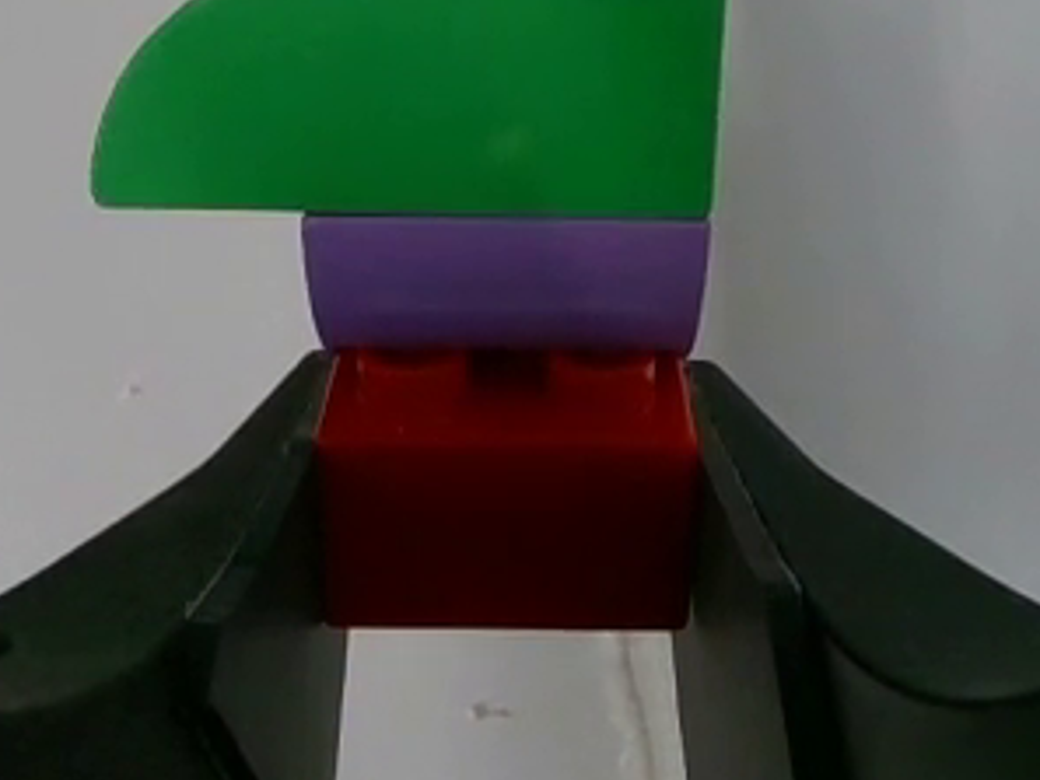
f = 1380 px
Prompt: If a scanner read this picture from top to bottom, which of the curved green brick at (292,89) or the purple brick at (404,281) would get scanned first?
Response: the curved green brick

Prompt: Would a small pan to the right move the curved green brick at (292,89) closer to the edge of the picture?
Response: yes

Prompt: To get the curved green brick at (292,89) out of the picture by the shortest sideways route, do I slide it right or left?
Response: left

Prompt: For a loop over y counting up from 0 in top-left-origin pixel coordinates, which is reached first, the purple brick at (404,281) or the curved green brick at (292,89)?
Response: the curved green brick

